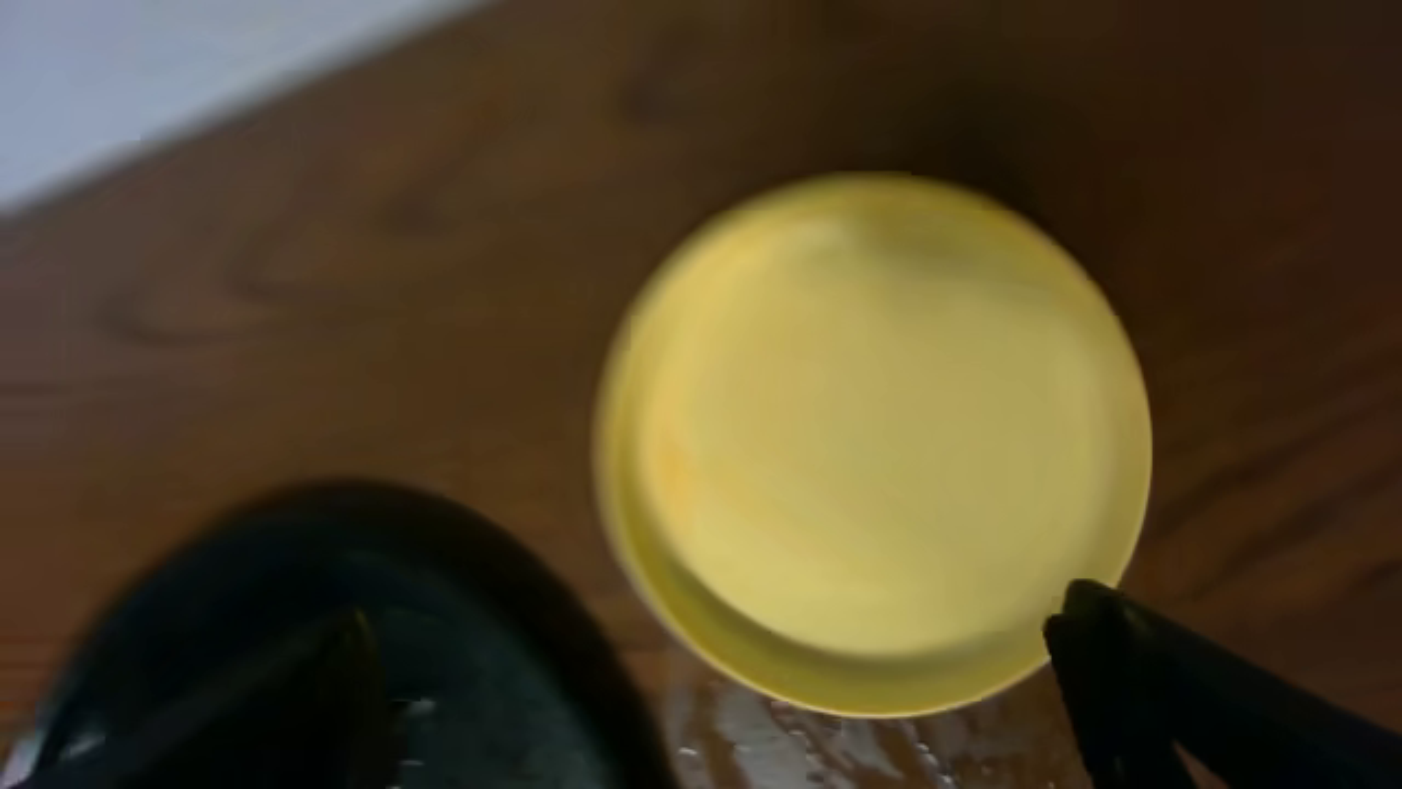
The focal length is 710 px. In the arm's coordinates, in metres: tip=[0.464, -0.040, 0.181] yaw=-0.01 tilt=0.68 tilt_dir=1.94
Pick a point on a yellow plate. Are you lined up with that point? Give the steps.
Yellow plate: at (872, 424)
Where the gripper would land, going straight down: (838, 576)
Offset right in the picture ≈ 0.015 m
Offset up in the picture ≈ 0.056 m
Picture right, in the arm's axes = (cos(yaw), sin(yaw)) = (cos(-0.01), sin(-0.01)) = (1.000, -0.010)
Picture up, in the arm's axes = (-sin(yaw), cos(yaw)) = (0.010, 1.000)
Move = offset right × picture right + offset up × picture up = 0.015 × (1.000, -0.010) + 0.056 × (0.010, 1.000) = (0.016, 0.056) m
Target = tip + move = (0.464, -0.040) + (0.016, 0.056) = (0.480, 0.016) m
Distance to move = √(0.016² + 0.056²) = 0.058 m
Lined up (within 0.02 m)? 0.058 ≥ 0.02, so no
